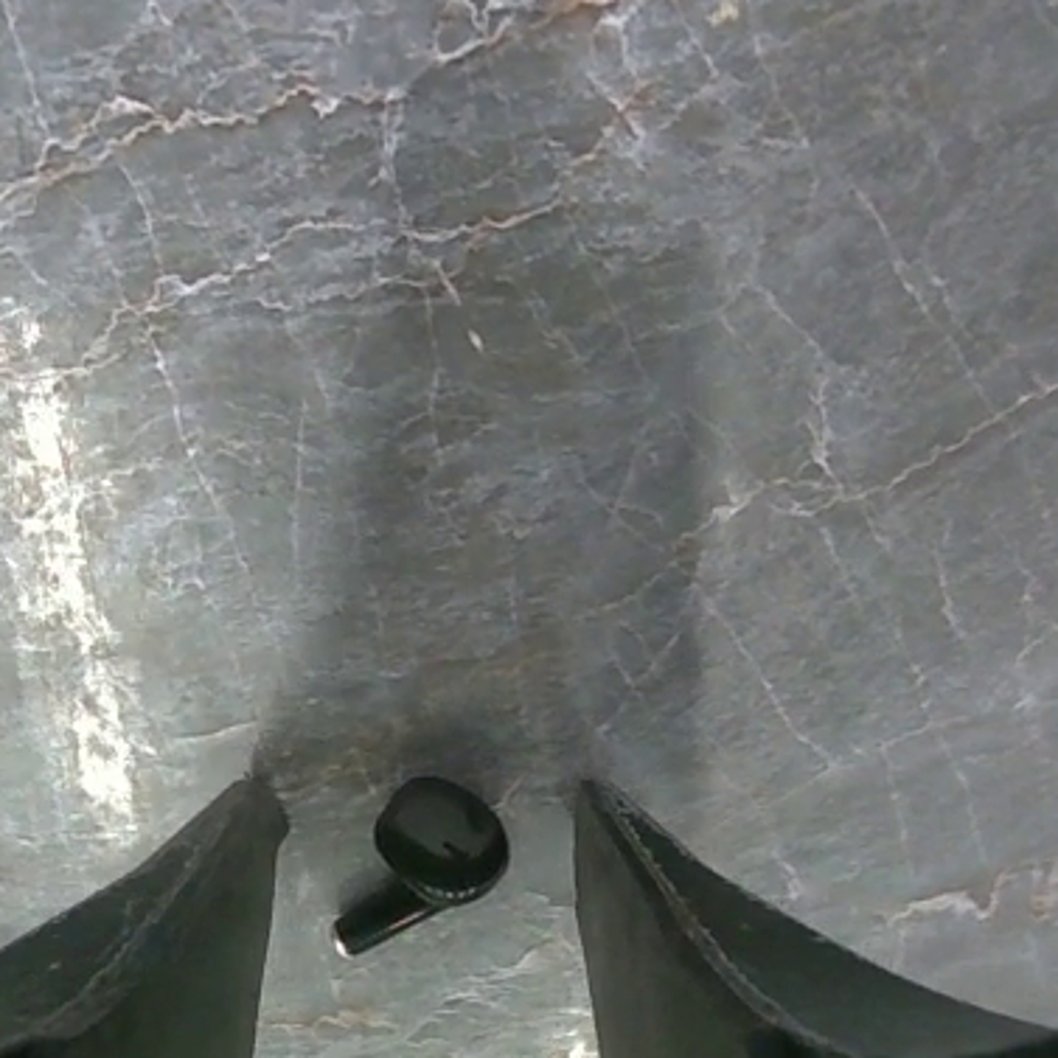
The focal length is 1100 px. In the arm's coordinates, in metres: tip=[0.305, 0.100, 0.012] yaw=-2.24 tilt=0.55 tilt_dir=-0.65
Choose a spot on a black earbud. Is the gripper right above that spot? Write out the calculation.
Black earbud: at (425, 854)
Where the gripper would land: (424, 809)
Offset right in the picture: about 0.000 m
Offset up in the picture: about -0.005 m
Picture right, in the arm's axes = (cos(yaw), sin(yaw)) = (cos(-2.24), sin(-2.24)) = (-0.620, -0.784)
Picture up, in the arm's axes = (-sin(yaw), cos(yaw)) = (0.784, -0.620)
Move = offset right * picture right + offset up * picture up = 0.000 * (-0.620, -0.784) + (-0.005) * (0.784, -0.620) = (-0.004, 0.003) m
Target = tip + move = (0.305, 0.100) + (-0.004, 0.003) = (0.301, 0.103) m
Length of the move = sqrt((-0.004)^2 + 0.003^2) = 0.005 m
Lined up (within 0.02 m)? 0.005 < 0.02, so yes
